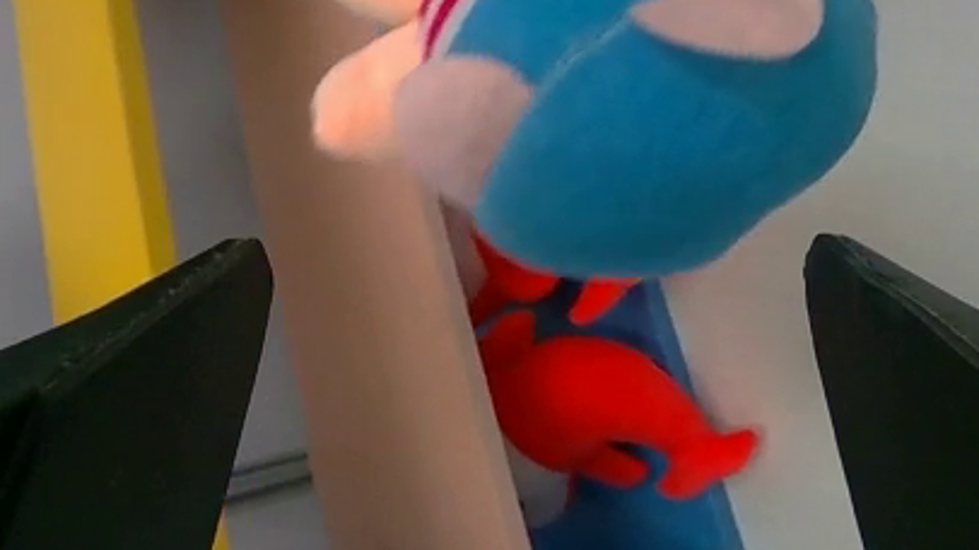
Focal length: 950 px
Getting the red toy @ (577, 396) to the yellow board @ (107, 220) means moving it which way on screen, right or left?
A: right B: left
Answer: B
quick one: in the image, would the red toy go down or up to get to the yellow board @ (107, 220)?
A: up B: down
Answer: A
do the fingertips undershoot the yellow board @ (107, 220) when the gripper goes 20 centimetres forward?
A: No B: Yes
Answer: A
